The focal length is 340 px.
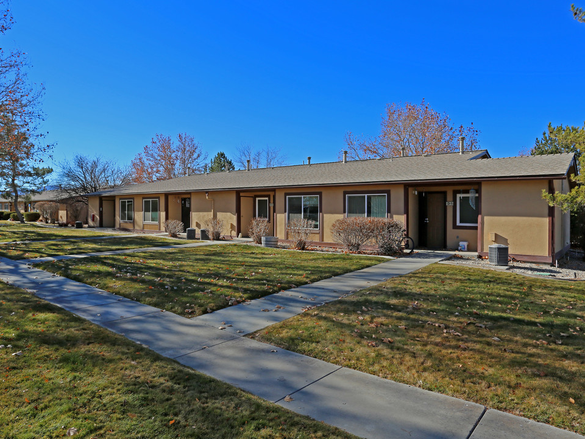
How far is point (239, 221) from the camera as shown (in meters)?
18.5

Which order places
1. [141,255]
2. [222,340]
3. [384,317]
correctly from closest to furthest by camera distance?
[222,340] < [384,317] < [141,255]

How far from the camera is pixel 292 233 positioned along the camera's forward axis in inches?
602

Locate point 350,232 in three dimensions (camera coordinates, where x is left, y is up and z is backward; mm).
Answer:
(-2194, -494, -13171)

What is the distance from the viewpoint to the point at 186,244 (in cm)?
1534

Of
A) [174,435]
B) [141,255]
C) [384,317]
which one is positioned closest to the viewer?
[174,435]

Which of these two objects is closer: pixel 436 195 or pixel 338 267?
pixel 338 267

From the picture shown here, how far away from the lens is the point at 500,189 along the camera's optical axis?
11.9 metres

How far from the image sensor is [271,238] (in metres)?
14.7

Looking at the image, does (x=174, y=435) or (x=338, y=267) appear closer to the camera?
(x=174, y=435)

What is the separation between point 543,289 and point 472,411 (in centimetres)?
602

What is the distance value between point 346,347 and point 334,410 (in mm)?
1411

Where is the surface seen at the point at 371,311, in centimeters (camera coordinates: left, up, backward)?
(-128, -150, -567)

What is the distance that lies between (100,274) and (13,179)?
79.9 feet

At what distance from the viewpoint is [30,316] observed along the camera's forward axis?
200 inches

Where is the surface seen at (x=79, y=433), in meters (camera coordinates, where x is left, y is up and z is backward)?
(1.55, -1.55, -2.45)

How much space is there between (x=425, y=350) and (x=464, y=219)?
10.6 meters

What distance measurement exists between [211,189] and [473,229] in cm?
1289

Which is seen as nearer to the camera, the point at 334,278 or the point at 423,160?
the point at 334,278

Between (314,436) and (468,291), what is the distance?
18.8 ft

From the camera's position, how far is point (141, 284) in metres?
7.33

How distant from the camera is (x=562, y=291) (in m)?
7.49

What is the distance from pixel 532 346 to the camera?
4.42m
